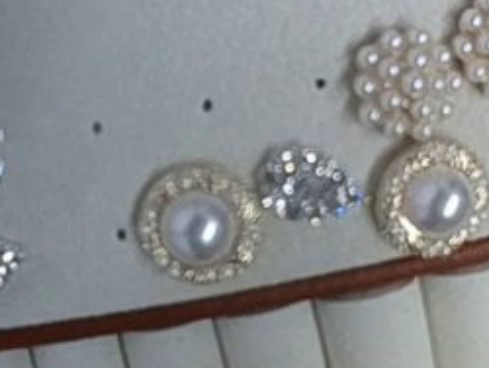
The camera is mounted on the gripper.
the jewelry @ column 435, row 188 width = 1.6 cm
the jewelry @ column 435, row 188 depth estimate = 8.2 cm
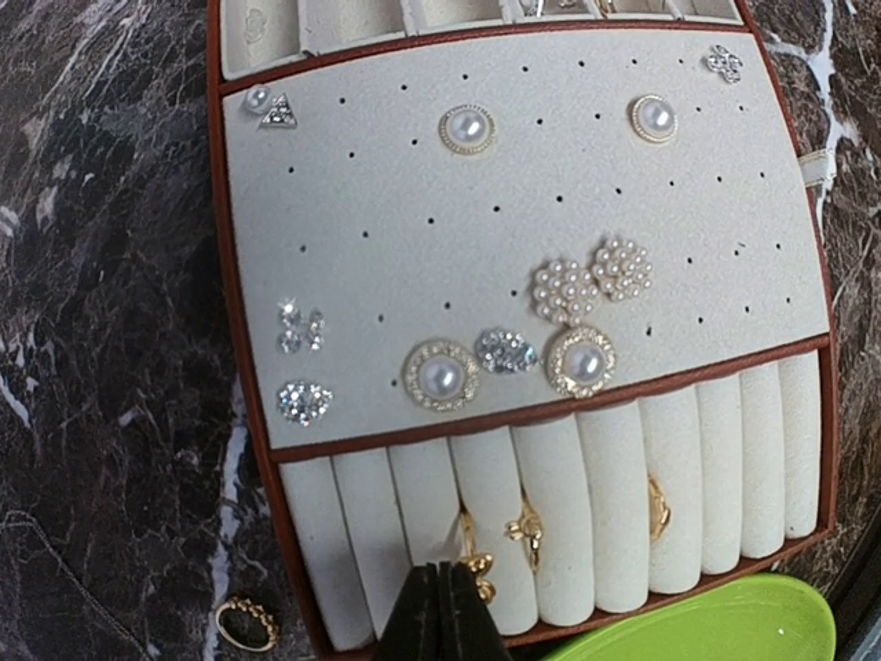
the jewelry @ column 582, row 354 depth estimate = 9.7 cm
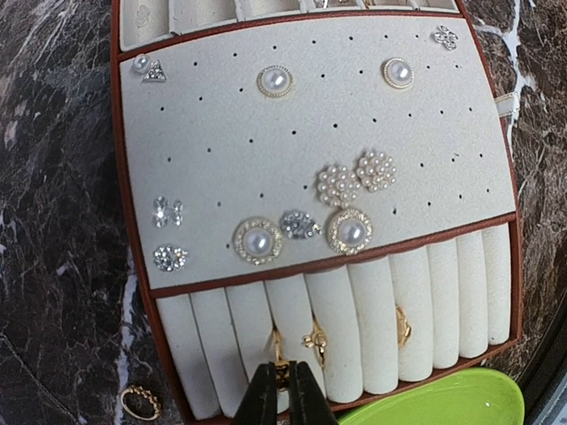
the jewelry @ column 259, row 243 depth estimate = 9.8 cm
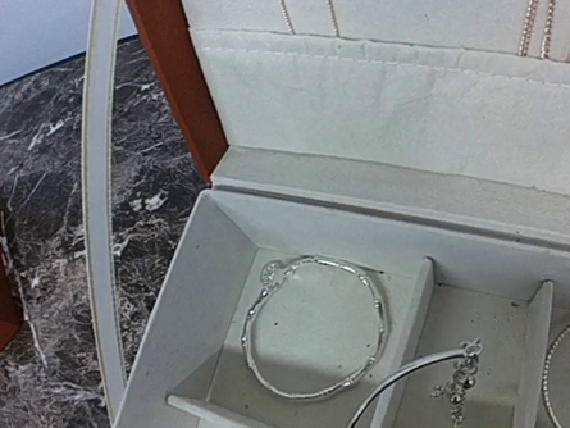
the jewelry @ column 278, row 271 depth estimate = 20.3 cm
